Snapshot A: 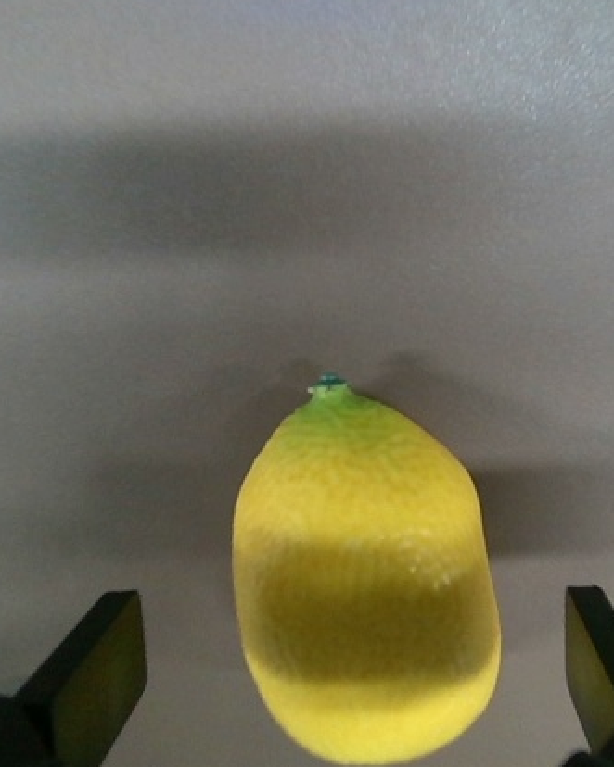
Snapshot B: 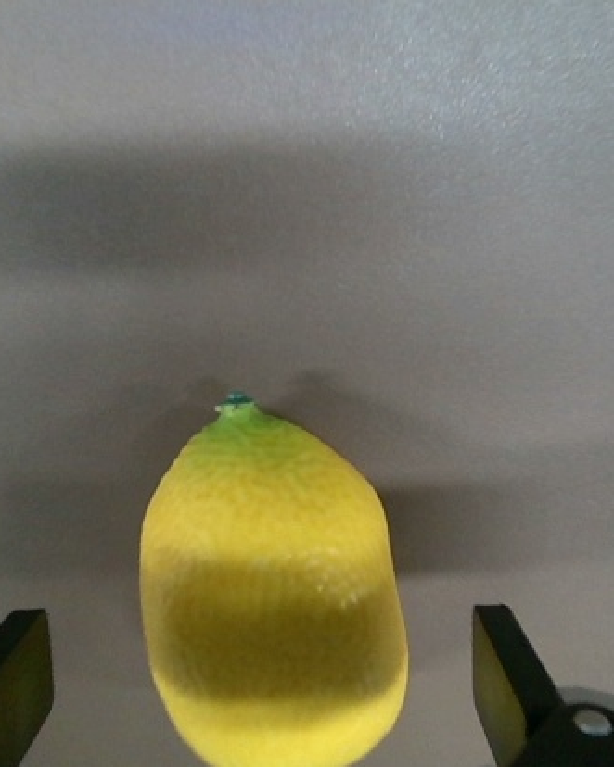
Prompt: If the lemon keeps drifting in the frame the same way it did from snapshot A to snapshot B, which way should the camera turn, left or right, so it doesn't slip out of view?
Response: left

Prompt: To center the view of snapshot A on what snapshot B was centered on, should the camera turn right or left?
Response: right

